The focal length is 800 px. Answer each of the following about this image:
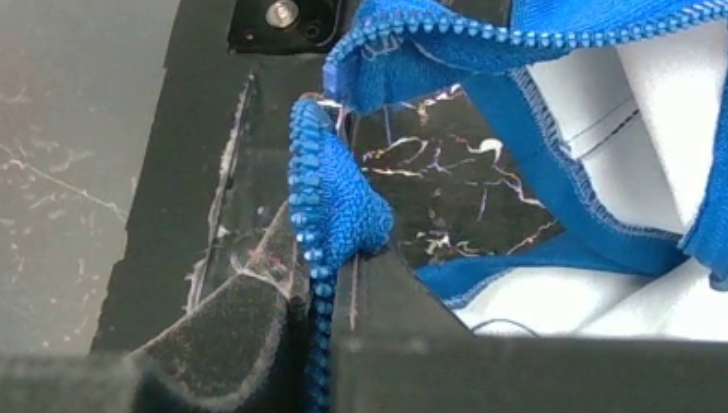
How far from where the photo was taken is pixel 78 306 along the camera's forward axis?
445 mm

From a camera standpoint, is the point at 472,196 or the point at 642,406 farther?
the point at 472,196

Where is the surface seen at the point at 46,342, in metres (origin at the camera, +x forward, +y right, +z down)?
(0.441, -0.170, 0.072)

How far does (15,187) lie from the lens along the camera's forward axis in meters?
0.49

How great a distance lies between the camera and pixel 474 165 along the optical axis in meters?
0.41

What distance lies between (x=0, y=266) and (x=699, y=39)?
41.1 cm

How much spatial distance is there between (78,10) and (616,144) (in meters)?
0.39

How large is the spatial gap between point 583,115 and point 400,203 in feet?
0.49

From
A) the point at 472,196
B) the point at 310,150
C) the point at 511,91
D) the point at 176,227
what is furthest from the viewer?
the point at 176,227

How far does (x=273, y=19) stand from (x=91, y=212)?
6.11 inches

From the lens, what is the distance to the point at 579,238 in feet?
1.05

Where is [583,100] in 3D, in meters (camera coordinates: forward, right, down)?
(0.275, 0.076, -0.037)

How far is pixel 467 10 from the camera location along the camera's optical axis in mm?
142

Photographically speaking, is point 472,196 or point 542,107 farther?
point 472,196

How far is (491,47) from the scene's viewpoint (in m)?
0.13

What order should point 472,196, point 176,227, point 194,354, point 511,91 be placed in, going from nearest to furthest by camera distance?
point 194,354 → point 511,91 → point 472,196 → point 176,227

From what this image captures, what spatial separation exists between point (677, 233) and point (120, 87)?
0.34m

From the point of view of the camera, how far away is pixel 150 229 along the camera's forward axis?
1.474 feet

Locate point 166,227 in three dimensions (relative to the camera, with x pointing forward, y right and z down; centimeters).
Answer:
(44.7, -10.9, 1.1)

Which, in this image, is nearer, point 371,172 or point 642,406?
point 642,406

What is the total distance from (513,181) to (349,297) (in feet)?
1.03

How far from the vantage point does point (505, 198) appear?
398 mm

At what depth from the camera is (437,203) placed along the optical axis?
0.41 m
